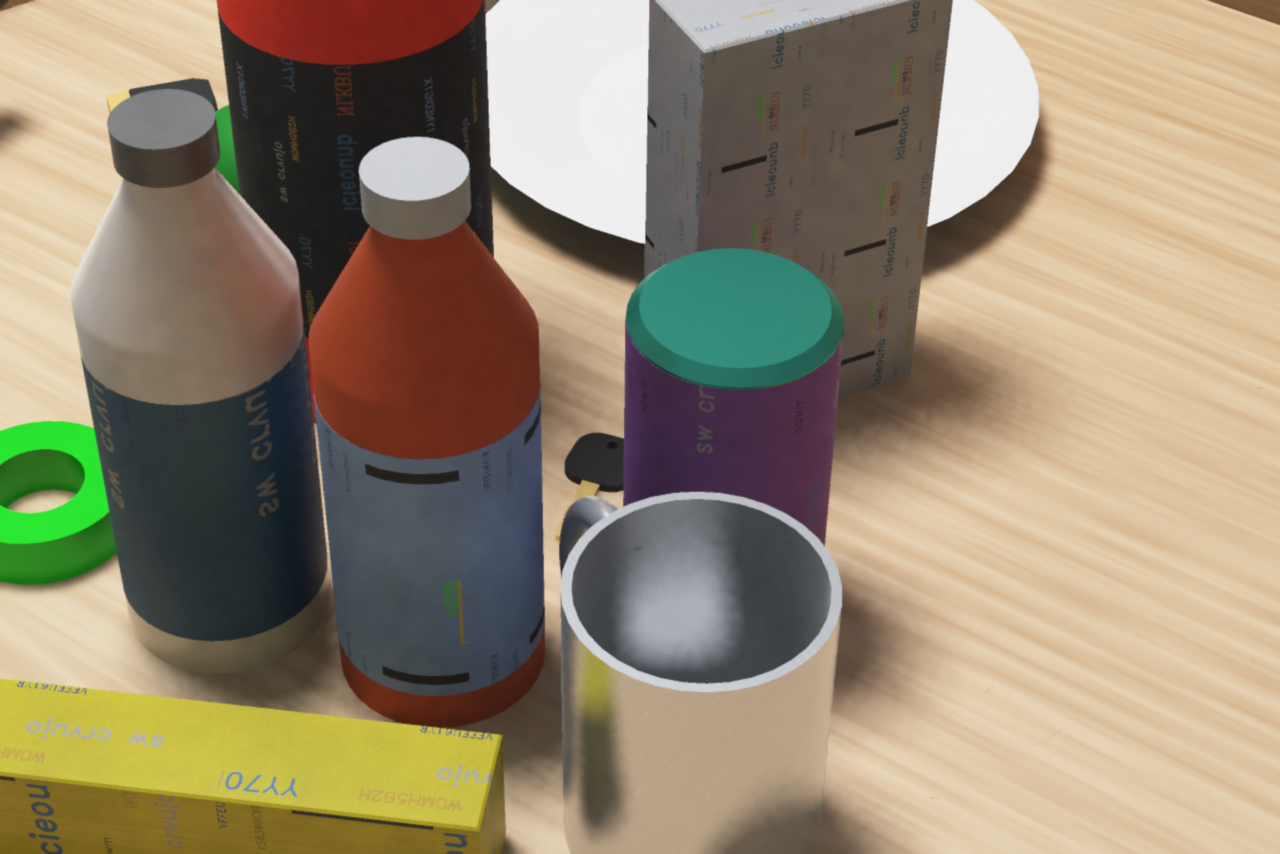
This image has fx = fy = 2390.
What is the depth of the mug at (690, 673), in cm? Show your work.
True size ≈ 7.5 cm
Edge pixels: (561, 673), (834, 673)
Apparent size = 834 − 561 = 273 px
Distance = focal length × true size ÷ apparent size = 2390 × 7.5 ÷ 273 = 65.7 cm
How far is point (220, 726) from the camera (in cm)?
69.0
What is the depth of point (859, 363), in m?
0.866
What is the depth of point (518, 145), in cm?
96.7
